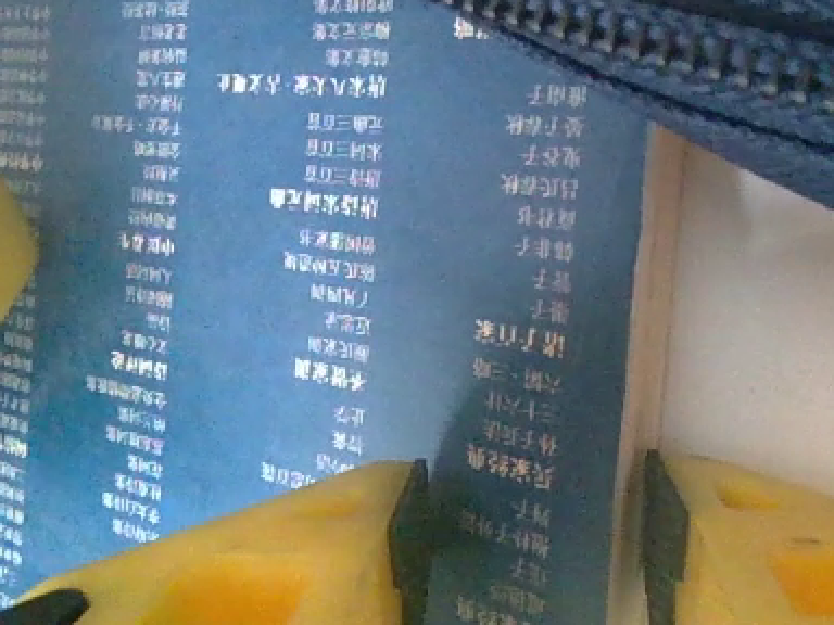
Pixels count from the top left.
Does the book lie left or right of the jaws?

Left

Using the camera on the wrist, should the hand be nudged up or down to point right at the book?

Up

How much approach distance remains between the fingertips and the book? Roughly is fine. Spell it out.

Twenty millimetres

